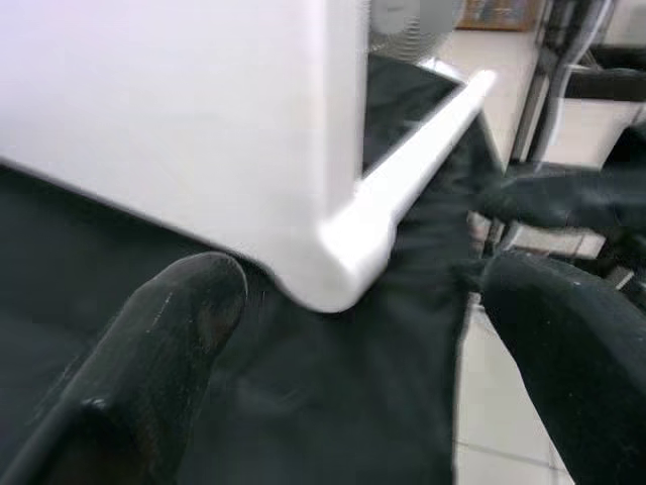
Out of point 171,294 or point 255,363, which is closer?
point 171,294

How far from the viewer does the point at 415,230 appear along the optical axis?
292 millimetres

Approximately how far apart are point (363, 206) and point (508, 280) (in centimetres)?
14.8

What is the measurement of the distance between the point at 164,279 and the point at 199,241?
0.187 meters

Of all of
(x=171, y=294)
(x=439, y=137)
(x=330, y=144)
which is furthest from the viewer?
(x=439, y=137)

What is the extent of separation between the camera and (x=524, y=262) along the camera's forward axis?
0.087 m

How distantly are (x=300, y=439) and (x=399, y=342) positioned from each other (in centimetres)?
7.4

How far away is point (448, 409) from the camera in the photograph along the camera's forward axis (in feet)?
0.630

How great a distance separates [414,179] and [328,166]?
0.391 ft

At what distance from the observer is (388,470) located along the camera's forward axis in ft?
0.553

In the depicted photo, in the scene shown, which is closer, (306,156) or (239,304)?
(239,304)

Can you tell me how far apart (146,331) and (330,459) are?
135 millimetres

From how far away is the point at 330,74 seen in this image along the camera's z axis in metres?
0.162

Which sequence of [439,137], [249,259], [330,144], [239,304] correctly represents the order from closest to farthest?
[239,304] → [330,144] → [249,259] → [439,137]

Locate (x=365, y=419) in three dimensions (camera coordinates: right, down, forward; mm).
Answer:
(19, 81, 186)

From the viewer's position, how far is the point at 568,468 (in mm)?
70

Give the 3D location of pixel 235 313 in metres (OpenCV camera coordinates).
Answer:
(-0.021, 0.017, 0.098)

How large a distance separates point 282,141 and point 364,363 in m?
0.117

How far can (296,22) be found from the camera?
15.6 cm

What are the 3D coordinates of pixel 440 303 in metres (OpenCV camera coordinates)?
(0.068, 0.037, 0.239)

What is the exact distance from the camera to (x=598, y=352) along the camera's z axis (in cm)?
6.4

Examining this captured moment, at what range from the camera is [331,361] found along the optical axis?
211 mm
